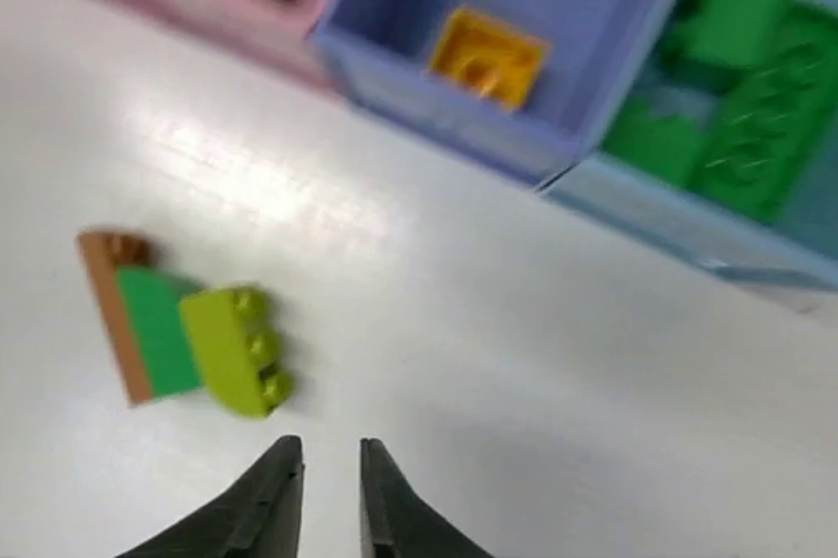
Question: Tap the light blue bin green bricks at (740,109) on its side farthest from the red-brown brick at (110,307). Does it scoot right or left as the camera sees it?
Answer: left

Question: Hooking the light blue bin green bricks at (740,109) and towing it rightward across the picture would take it which way, away from the centre or toward the centre?
Answer: away from the centre

Question: After swapping the red-brown brick at (110,307) with the orange-yellow brick at (488,59), is the red-brown brick at (110,307) on the left or right side of the orange-yellow brick at (488,59), as seen by the camera?
Answer: right

Question: If you convert top-origin pixel y to y-up coordinates using y' = height - y, which has the larger y', the red-brown brick at (110,307) or the orange-yellow brick at (488,59)?
Answer: the orange-yellow brick

Question: When packing items in order from the camera's right side to its left side, would the gripper be packed before the orange-yellow brick at (488,59)?
Answer: no

